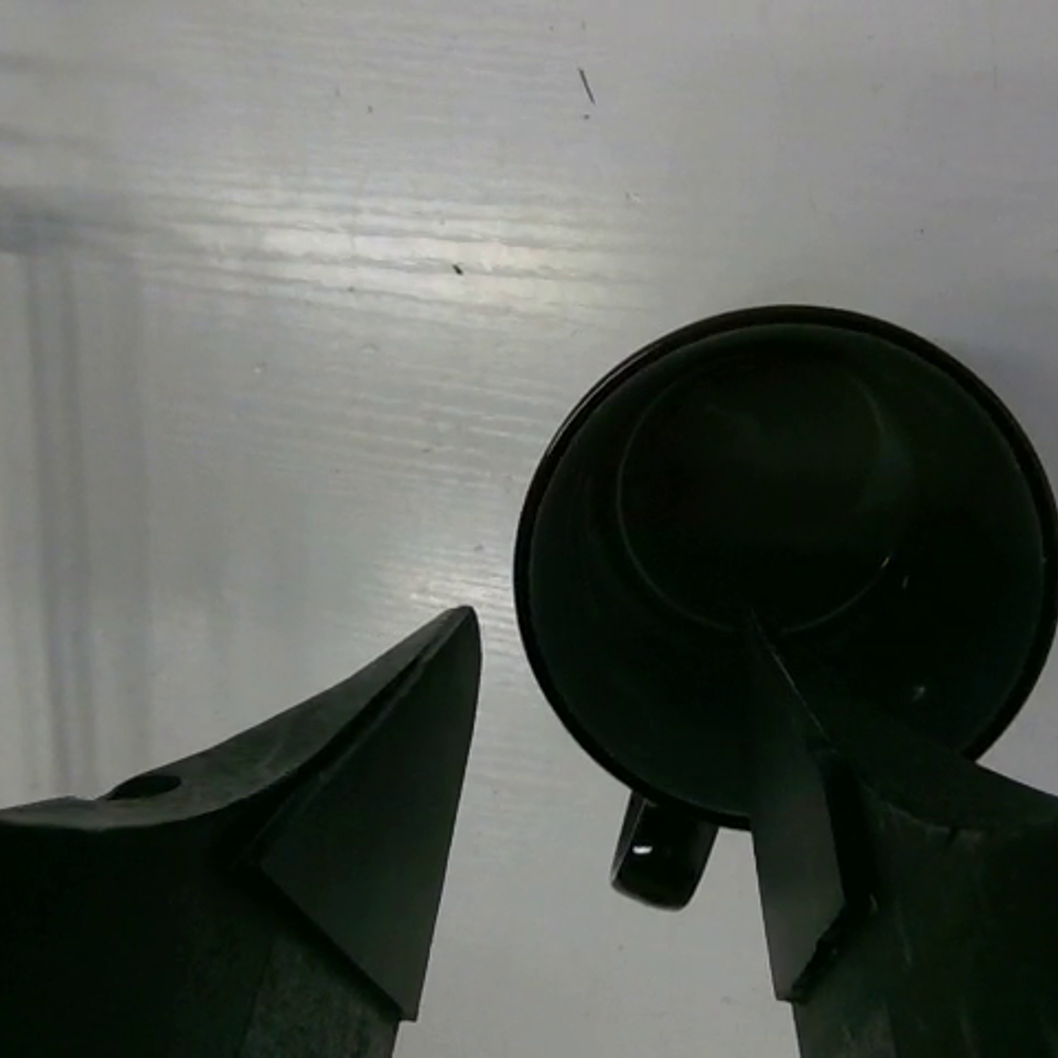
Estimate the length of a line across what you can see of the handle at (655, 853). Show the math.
Physical size: about 1.8 cm
Opposite edges: (617, 841), (705, 870)
Size in the image = sqrt((705 - 617)^2 + (870 - 841)^2) = 93 px
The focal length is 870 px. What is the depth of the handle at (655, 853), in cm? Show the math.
Depth = focal length * physical size / size in the image = 870 * 1.8 / 93 = 16.8 cm
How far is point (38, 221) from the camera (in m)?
0.23
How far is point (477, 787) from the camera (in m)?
0.25
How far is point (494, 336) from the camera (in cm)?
22.3
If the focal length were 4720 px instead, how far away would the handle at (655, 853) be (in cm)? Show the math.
Depth = focal length * physical size / size in the image = 4720 * 1.8 / 93 = 91.4 cm
